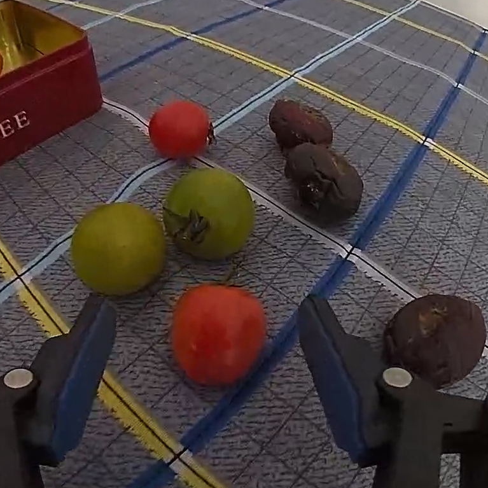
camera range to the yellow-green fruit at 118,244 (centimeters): 13.5
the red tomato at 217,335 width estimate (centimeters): 3.0
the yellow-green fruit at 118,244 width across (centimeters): 3.6
